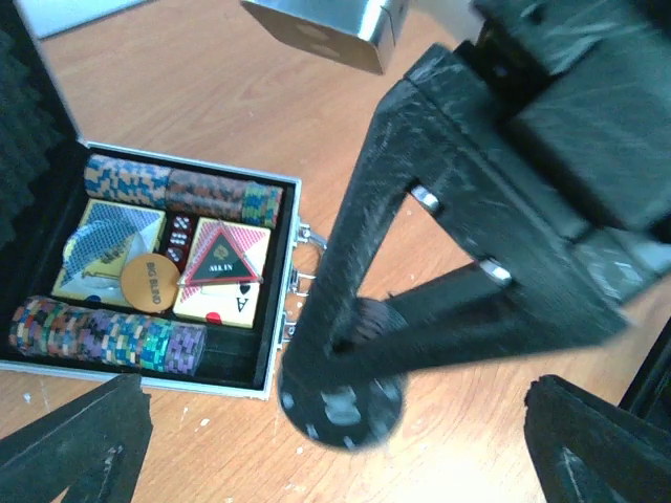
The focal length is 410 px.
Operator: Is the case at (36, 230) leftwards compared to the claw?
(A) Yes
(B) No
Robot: A
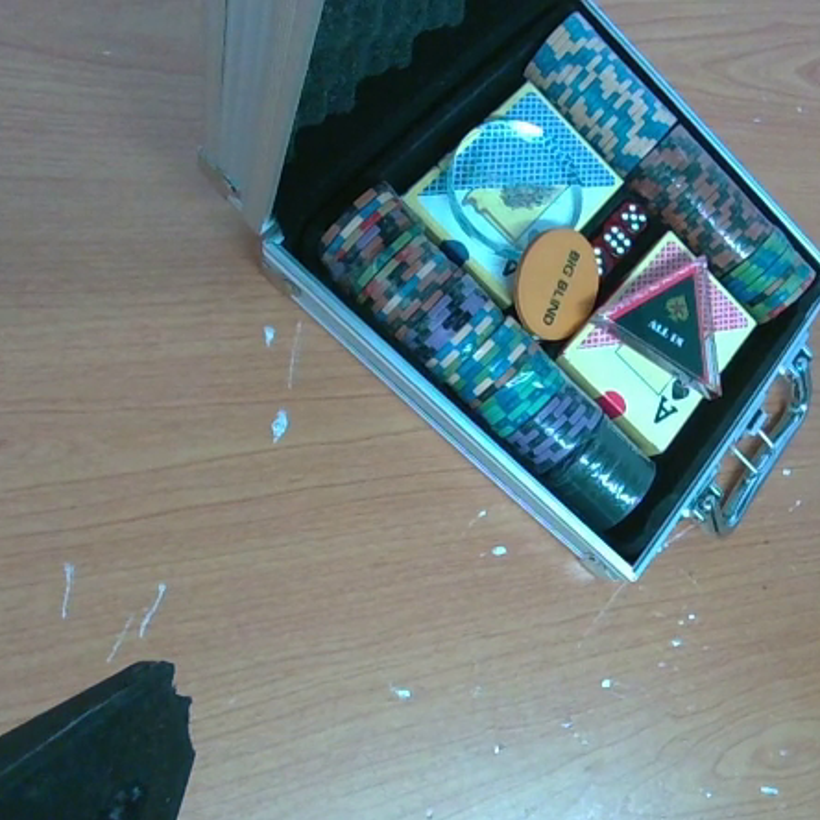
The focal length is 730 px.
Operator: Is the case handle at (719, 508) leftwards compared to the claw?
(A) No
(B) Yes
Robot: A
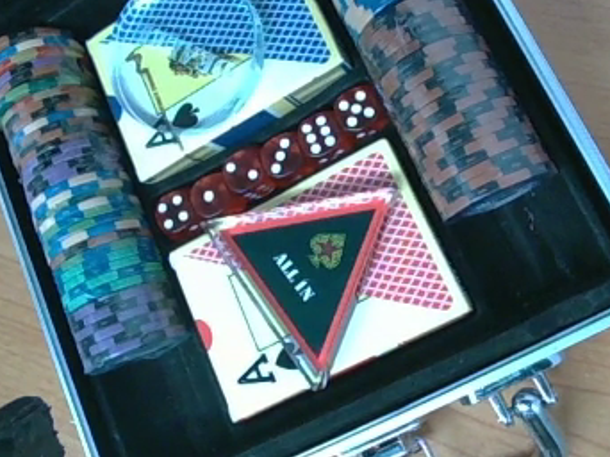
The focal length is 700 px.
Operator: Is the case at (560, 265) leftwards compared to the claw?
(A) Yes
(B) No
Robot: B
